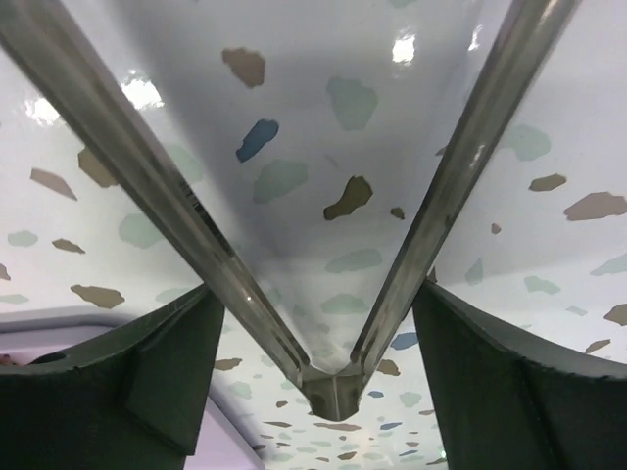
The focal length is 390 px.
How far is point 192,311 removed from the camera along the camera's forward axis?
0.112 meters

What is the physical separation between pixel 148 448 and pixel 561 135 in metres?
0.131

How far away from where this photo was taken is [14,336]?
0.562ft

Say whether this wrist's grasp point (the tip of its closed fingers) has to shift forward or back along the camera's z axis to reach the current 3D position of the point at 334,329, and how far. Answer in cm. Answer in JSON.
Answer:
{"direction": "forward", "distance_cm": 2.3}

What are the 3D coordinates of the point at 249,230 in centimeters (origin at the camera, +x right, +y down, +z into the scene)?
(-2.4, -0.4, 13.0)

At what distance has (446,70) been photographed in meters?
0.093

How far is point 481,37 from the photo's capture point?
0.289ft

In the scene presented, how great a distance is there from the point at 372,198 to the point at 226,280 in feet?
0.181

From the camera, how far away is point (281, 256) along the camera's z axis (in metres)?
0.139

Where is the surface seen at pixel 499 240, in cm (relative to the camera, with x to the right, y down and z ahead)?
(6.2, 0.0, 13.4)

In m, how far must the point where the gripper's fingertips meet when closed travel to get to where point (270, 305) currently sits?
0.022

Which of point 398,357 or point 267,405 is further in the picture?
point 267,405

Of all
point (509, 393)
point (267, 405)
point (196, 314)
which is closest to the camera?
point (509, 393)

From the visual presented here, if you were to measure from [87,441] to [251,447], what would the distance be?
0.805 ft

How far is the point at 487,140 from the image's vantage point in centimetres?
10.0

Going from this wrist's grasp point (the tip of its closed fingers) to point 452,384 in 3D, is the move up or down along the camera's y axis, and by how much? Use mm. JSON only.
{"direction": "down", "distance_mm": 22}

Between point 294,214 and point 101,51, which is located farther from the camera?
point 294,214

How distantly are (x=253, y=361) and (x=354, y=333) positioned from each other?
55 mm

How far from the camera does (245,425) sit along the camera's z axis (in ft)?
0.817

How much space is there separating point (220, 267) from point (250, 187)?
0.028 metres

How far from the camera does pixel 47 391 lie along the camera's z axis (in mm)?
52

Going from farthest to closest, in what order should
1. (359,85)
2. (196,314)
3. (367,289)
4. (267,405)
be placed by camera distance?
(267,405) > (367,289) > (196,314) > (359,85)

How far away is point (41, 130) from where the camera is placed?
0.104 metres

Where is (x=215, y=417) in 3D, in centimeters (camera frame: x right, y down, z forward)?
(-6.3, 10.4, 22.6)

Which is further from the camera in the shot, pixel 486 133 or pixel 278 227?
pixel 278 227

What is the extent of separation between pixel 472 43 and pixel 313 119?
4.2cm

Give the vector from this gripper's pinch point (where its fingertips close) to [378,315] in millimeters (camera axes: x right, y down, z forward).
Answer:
(24, 12, 6)
